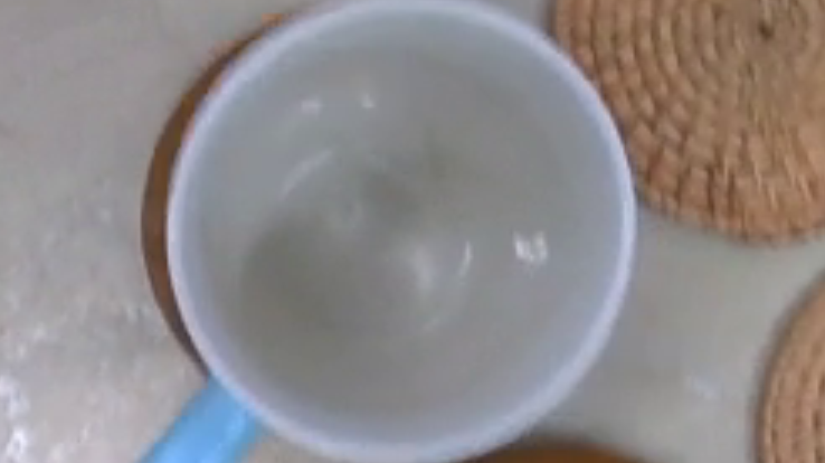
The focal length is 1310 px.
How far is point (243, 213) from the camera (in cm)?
34.1
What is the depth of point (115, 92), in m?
0.343
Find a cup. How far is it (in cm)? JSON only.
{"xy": [397, 229], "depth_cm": 33.9}
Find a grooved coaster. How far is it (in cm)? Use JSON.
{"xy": [769, 11], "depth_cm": 32.7}
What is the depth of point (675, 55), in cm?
32.9
